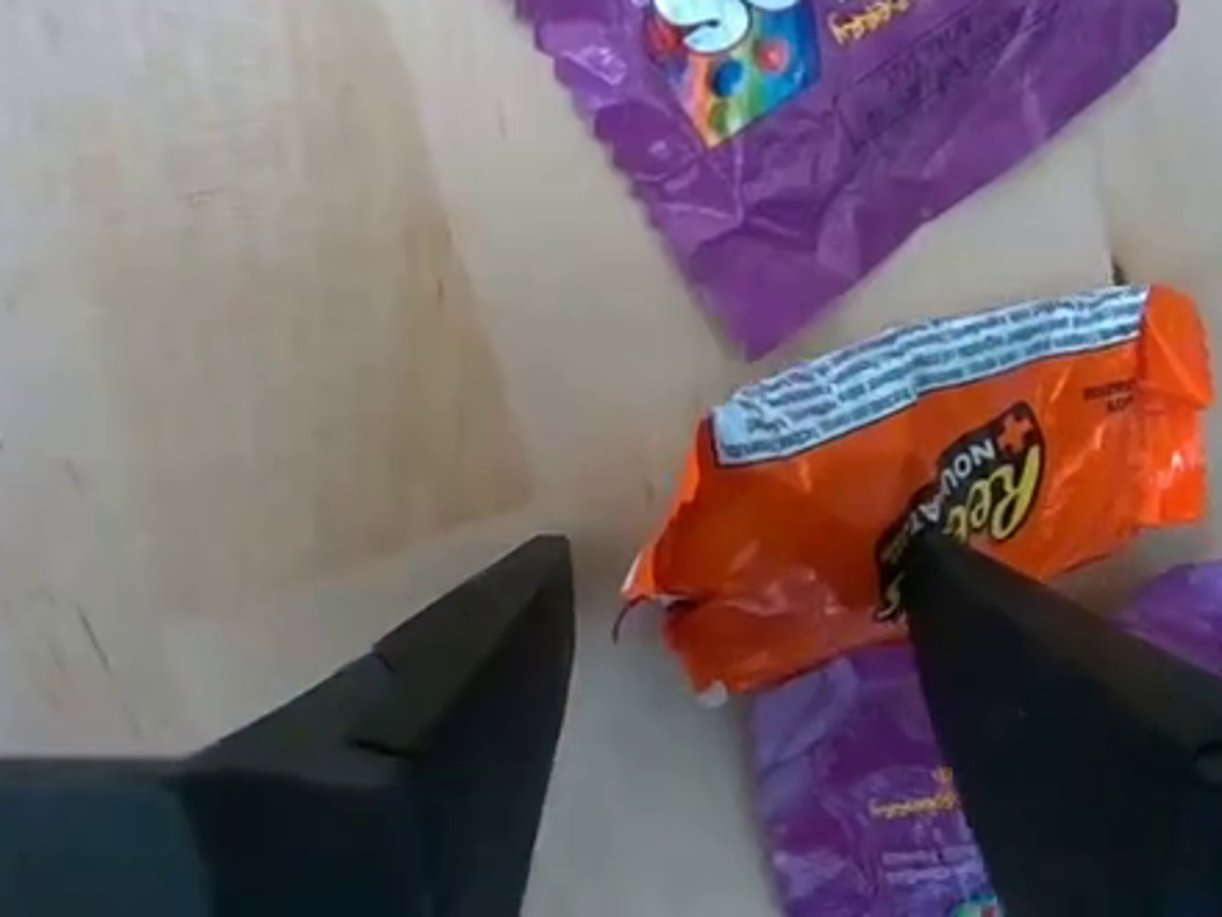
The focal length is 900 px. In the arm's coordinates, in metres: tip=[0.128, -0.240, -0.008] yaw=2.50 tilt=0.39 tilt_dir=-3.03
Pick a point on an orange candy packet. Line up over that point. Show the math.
Orange candy packet: at (942, 484)
Spot straight below the gripper: (752, 581)
Gap right in the image ≈ 0.021 m
Gap up in the image ≈ 0.012 m
Image right, in the arm's axes = (cos(yaw), sin(yaw)) = (cos(2.50), sin(2.50)) = (-0.801, 0.598)
Image up, in the arm's axes = (-sin(yaw), cos(yaw)) = (-0.598, -0.801)
Move = gap right × image right + gap up × image up = 0.021 × (-0.801, 0.598) + 0.012 × (-0.598, -0.801) = (-0.024, 0.003) m
Goal = tip + move = (0.128, -0.240) + (-0.024, 0.003) = (0.104, -0.237) m
Length of the move = √((-0.024)² + 0.003²) = 0.024 m
Lined up before the move (within 0.02 m)? 0.024 ≥ 0.02, so no
